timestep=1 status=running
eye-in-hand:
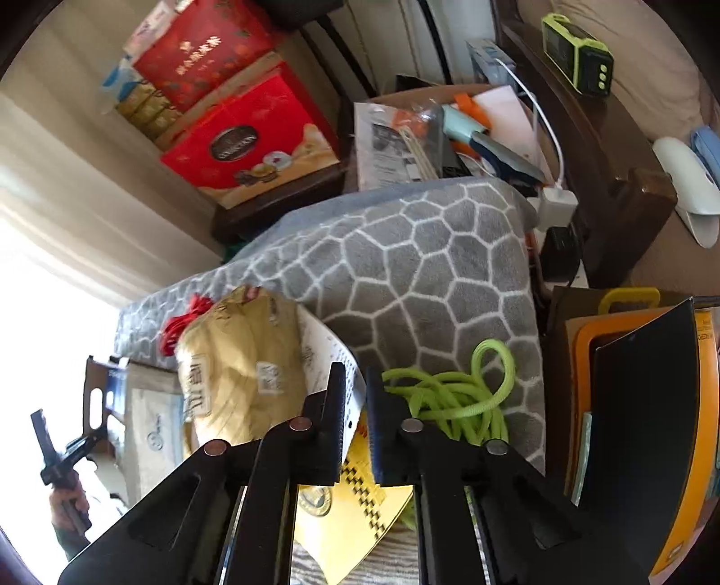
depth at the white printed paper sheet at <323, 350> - 6.5 in
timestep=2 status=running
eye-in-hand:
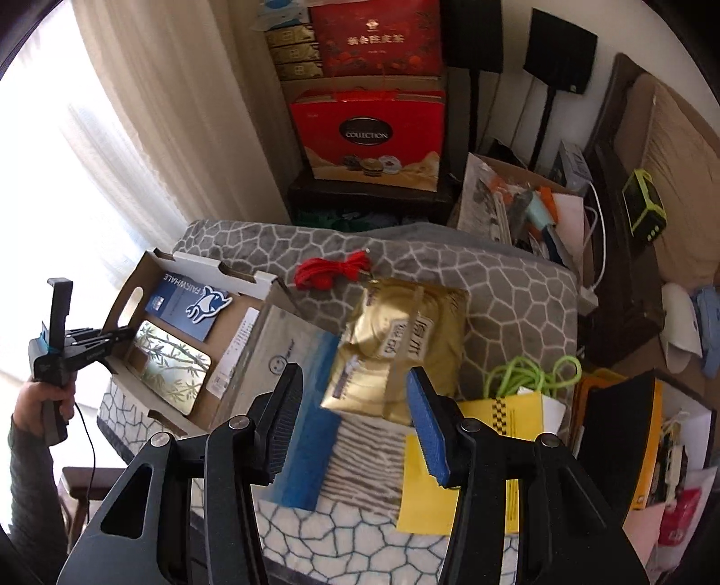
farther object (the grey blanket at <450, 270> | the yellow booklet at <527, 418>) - the grey blanket
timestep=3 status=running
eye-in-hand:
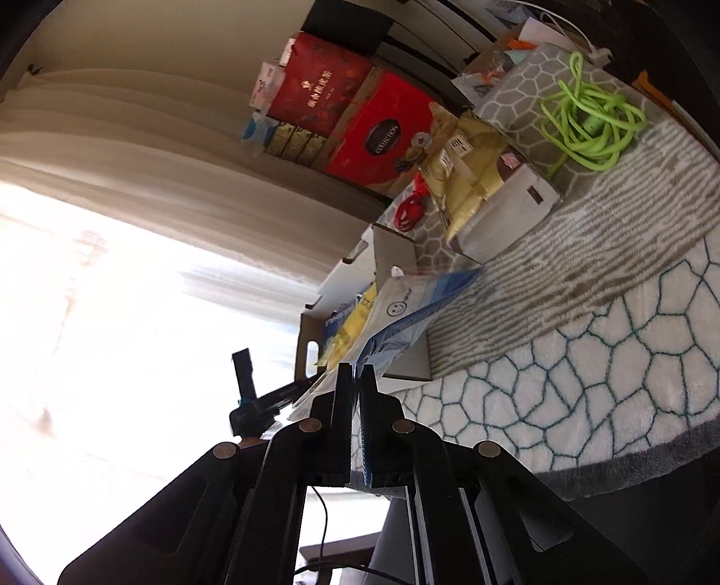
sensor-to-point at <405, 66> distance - 26.9 in
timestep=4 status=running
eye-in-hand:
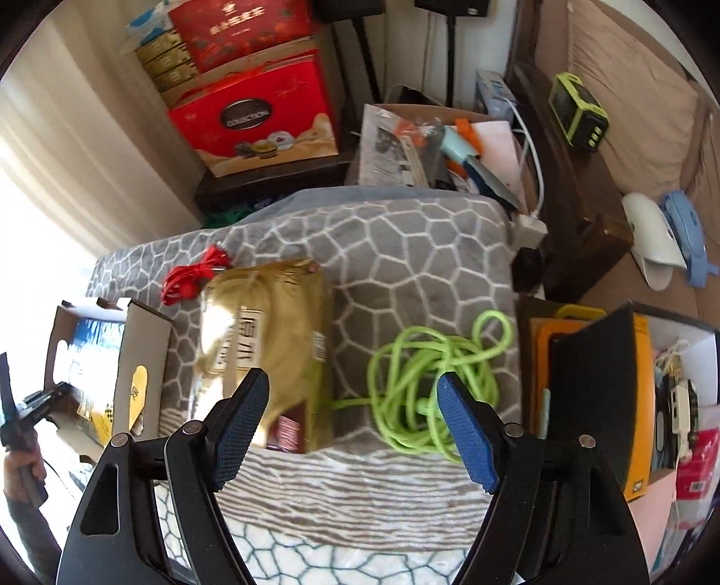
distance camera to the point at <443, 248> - 9.2 in
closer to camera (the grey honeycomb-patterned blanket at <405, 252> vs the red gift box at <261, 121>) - the grey honeycomb-patterned blanket
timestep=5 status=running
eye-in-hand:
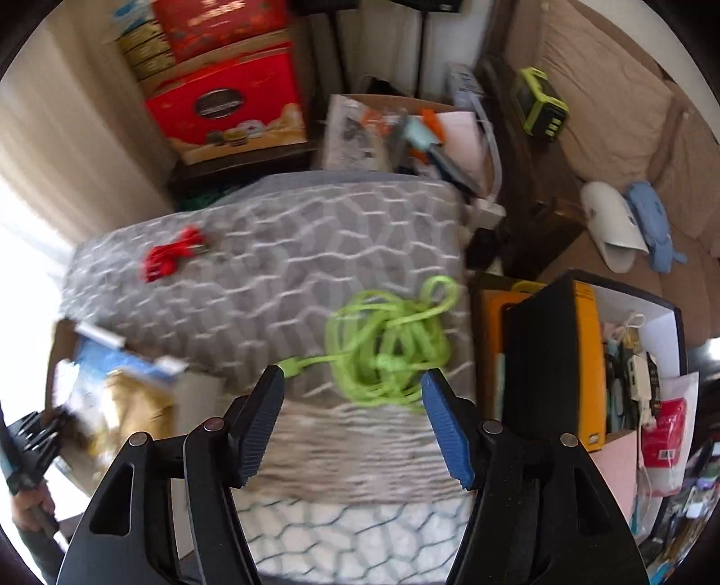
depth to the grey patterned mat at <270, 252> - 10.2 in
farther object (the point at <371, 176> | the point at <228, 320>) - the point at <371, 176>
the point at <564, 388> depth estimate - 6.2 in
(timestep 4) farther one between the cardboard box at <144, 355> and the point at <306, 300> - the cardboard box at <144, 355>
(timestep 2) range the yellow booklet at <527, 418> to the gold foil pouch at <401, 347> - 4.9 in
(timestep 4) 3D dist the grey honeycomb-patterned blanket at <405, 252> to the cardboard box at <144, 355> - 10.2 in
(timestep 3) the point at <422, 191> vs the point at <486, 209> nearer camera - the point at <486, 209>
